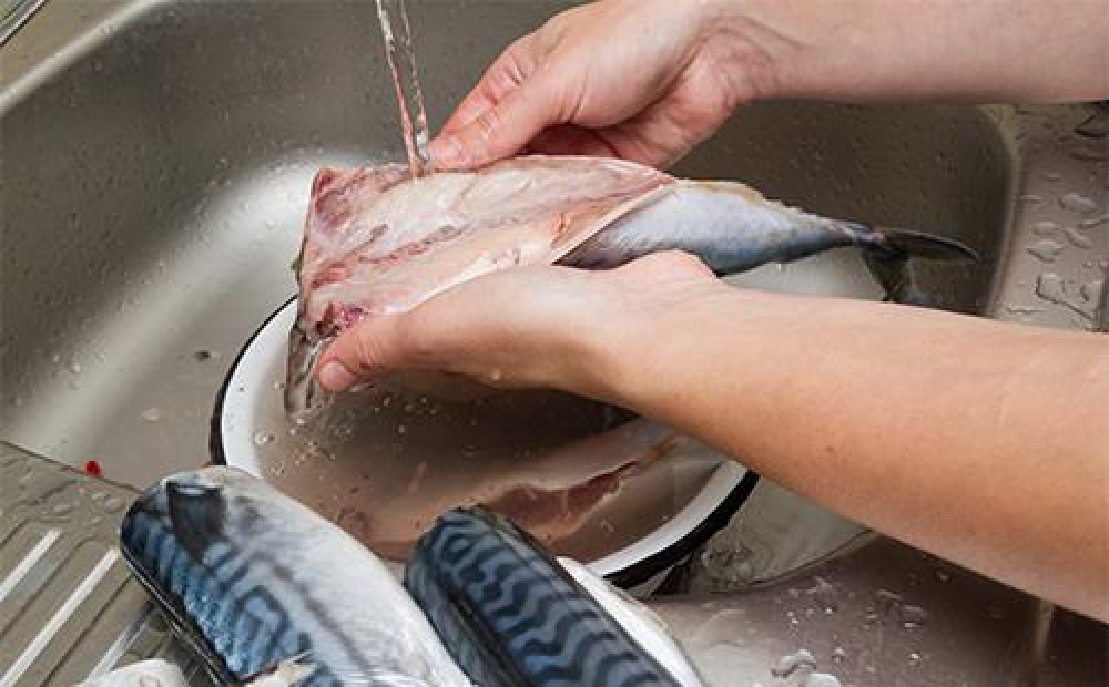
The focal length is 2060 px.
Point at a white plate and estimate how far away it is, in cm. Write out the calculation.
Position in the image: (615, 566)
Edge pixels: (220, 393), (721, 526)
Span in pixels = √((721 - 220)² + (526 - 393)²) = 518 px
Real span ≈ 21.0 cm
Distance = focal length · real span / span in pixels = 2060 · 21.0 / 518 = 83.5 cm
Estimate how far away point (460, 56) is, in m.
1.05
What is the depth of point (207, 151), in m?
1.05
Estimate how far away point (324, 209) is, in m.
0.83
